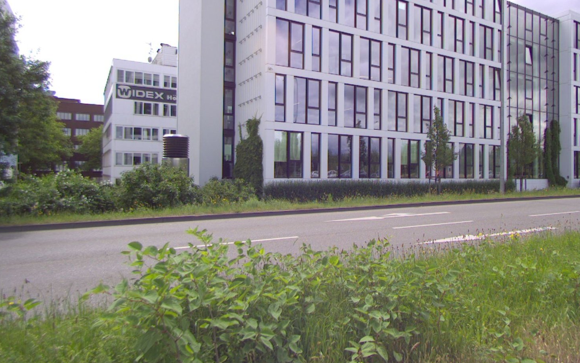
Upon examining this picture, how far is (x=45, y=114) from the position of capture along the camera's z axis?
10488 mm

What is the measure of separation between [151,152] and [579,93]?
54.7m

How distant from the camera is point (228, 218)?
10929 mm

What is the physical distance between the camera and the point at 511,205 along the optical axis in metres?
14.4

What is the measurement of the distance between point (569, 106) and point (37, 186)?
48972 millimetres

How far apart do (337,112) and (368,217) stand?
17133 mm

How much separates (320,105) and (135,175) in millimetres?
13726

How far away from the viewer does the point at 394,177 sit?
98.1 feet

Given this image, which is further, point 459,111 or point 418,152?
point 459,111

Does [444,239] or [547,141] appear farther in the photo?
[547,141]

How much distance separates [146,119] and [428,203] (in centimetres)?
4855

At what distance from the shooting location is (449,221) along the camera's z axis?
10.4 metres

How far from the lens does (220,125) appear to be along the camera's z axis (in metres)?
29.6

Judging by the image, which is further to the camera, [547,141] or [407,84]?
[547,141]

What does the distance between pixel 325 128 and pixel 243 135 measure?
5864mm

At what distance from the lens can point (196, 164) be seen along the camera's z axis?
29015mm

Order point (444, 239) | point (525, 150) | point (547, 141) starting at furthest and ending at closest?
1. point (547, 141)
2. point (525, 150)
3. point (444, 239)

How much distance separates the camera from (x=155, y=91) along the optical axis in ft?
182

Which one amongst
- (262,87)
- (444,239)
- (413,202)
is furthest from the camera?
(262,87)

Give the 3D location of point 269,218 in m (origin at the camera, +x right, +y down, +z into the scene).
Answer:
(-0.57, 0.97, 10.93)

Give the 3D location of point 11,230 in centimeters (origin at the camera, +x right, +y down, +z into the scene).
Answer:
(-608, 101, 898)

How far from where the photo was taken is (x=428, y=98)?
31856 millimetres

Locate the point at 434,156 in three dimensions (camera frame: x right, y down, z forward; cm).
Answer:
(962, -158, 2553)
